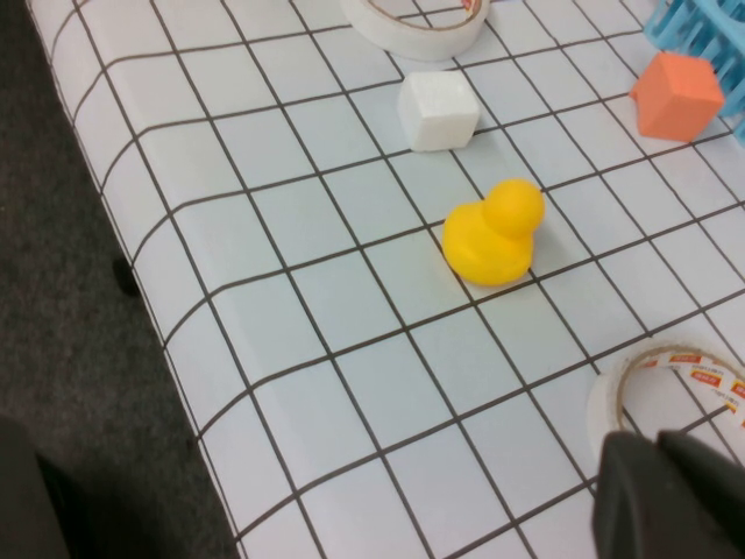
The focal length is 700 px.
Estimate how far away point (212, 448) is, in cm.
32.1
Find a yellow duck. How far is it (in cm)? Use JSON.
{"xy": [495, 233], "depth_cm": 35.4}
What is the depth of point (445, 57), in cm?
46.6
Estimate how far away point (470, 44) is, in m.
0.48
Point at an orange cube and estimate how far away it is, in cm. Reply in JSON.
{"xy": [675, 93], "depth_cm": 43.5}
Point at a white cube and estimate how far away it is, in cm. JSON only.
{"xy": [435, 110], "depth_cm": 39.2}
